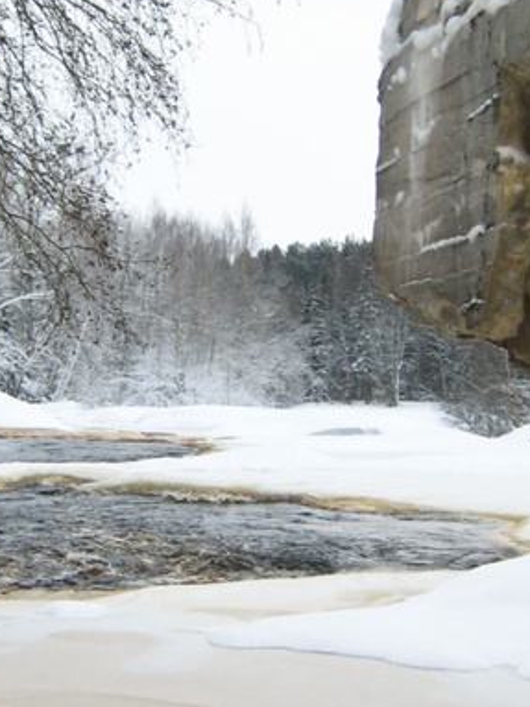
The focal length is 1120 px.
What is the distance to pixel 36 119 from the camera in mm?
5524

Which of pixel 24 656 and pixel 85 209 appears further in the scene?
pixel 24 656

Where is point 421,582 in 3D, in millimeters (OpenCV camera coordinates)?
(1356, 2003, 9875)

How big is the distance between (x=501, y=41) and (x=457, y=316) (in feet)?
3.29

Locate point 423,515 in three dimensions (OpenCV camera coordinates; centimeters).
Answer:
(199, 207, 1440)

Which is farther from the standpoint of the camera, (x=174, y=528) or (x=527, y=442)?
(x=527, y=442)

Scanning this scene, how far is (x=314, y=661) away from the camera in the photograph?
285 inches

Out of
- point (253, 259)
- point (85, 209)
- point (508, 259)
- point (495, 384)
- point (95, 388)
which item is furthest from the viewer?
point (253, 259)

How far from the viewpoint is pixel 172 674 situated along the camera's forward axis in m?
6.85

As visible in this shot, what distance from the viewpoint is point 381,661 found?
7274 mm

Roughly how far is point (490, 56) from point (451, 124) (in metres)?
0.32

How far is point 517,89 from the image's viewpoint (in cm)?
411

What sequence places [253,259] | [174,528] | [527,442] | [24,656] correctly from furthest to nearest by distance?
[253,259]
[527,442]
[174,528]
[24,656]

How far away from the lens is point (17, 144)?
18.0 feet

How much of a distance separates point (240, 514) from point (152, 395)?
1079 inches

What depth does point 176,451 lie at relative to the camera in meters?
23.7

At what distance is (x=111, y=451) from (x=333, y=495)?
339 inches

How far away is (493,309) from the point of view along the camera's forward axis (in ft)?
13.8

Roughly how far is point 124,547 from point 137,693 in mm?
5498

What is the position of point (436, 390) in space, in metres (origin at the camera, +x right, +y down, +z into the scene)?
(6.61, 1.47, 44.40)

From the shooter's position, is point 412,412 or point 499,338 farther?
point 412,412

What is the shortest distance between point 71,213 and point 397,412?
31.1 metres

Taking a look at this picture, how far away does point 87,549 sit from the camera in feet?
38.5
